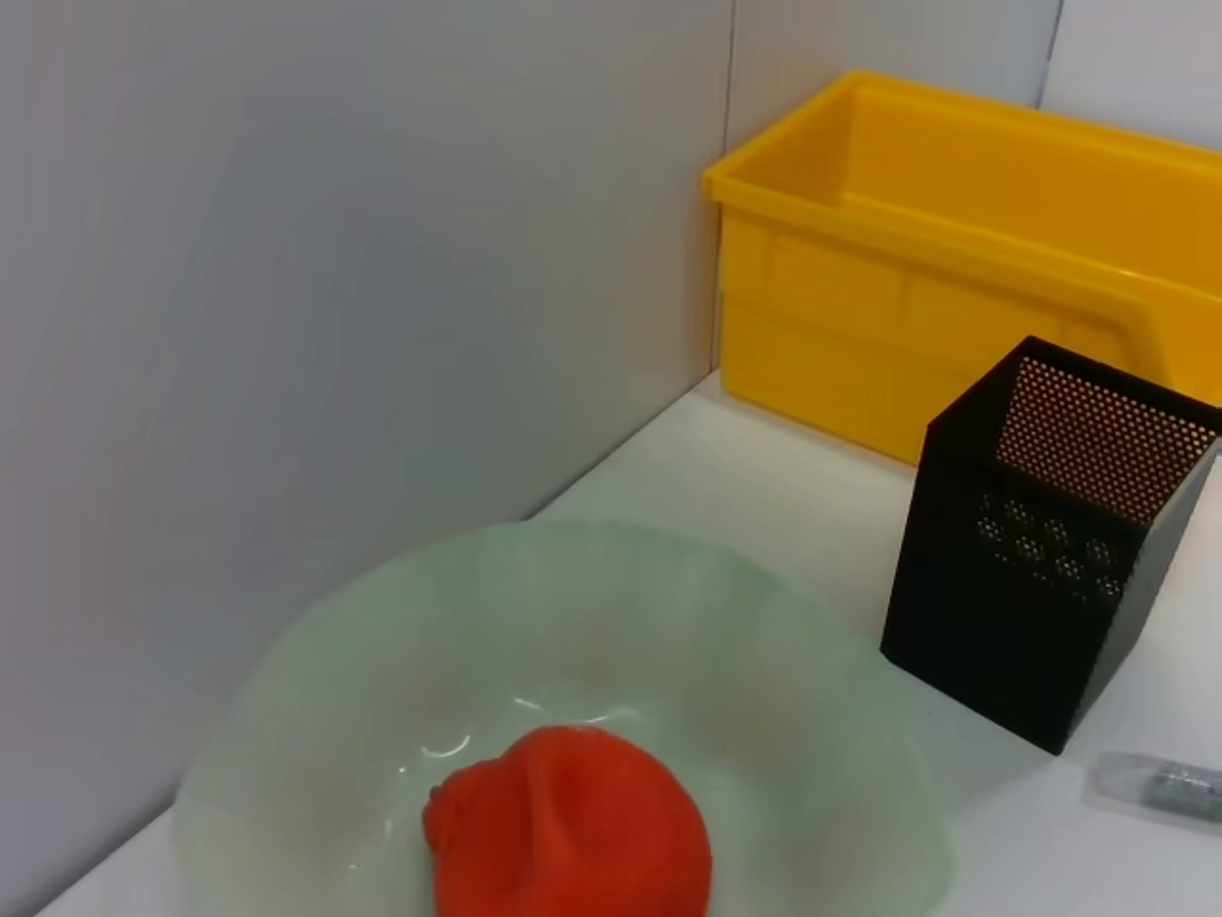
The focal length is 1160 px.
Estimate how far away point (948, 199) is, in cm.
57.2
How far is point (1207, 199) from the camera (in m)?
0.503
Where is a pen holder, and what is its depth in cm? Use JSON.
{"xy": [1121, 457], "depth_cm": 41.0}
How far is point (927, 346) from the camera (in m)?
0.482
